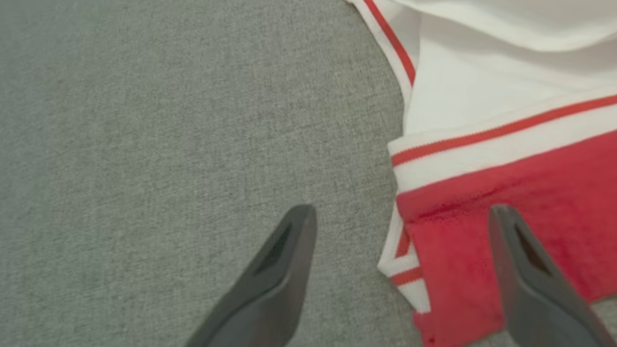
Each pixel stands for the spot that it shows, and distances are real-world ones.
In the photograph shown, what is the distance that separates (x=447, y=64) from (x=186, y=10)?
0.495ft

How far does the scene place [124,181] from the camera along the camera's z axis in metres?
0.190

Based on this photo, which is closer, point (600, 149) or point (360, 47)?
point (600, 149)

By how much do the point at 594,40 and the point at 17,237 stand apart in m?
0.234

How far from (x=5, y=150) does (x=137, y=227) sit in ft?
0.342

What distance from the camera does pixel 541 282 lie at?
74 millimetres

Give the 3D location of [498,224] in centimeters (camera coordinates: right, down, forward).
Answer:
(4.3, 1.2, 9.2)

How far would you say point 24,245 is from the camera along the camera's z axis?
19.3 centimetres

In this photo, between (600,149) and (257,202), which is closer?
(600,149)

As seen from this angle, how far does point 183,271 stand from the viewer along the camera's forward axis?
0.159m

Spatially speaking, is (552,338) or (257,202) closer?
(552,338)

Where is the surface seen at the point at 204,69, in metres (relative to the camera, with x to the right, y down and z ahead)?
(-0.046, -0.047, 0.211)

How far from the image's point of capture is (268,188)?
164 millimetres

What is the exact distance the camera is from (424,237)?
13.1 centimetres

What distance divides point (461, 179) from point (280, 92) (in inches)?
3.54

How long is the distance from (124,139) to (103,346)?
8.8 cm

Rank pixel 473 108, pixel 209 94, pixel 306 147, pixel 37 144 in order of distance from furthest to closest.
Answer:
pixel 37 144, pixel 209 94, pixel 306 147, pixel 473 108

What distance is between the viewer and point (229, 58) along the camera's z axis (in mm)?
209

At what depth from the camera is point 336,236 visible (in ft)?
0.477

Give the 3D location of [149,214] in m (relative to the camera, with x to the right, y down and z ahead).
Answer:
(-0.060, 0.016, 0.177)

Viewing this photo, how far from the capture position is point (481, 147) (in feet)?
0.430

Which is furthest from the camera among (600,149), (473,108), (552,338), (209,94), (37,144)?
(37,144)

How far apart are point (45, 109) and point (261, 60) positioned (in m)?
0.118
